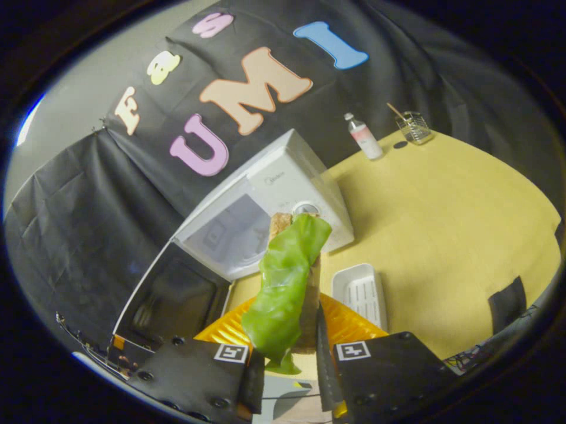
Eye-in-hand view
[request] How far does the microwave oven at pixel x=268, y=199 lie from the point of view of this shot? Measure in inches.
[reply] Roughly 13 in.
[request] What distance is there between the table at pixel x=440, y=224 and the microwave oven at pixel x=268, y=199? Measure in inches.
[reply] Just about 12 in.
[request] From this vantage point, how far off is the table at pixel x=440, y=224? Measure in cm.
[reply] 25 cm.
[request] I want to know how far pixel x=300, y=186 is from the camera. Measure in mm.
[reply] It's 299 mm away.
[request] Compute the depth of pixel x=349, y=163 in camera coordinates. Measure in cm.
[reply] Estimated at 67 cm.
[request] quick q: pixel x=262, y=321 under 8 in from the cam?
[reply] yes
